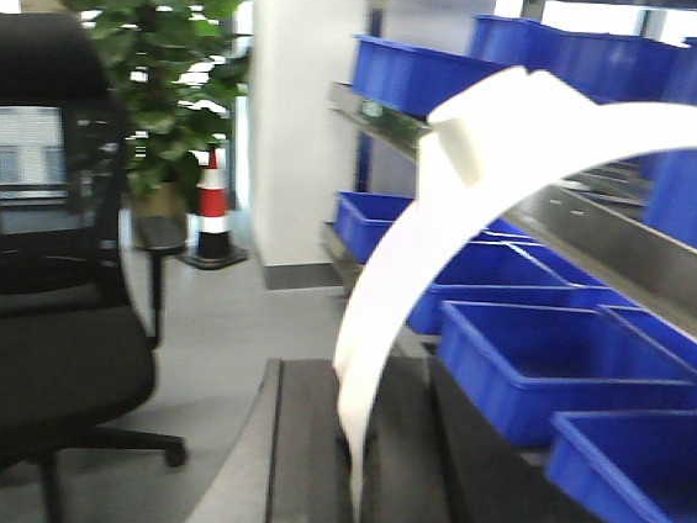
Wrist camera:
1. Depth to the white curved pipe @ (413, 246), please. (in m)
0.10
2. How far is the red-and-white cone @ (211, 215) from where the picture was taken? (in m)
2.71
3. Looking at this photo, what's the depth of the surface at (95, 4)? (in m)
2.15
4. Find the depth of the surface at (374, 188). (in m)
2.35
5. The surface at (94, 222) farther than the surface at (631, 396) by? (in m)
0.30
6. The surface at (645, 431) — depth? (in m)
1.14
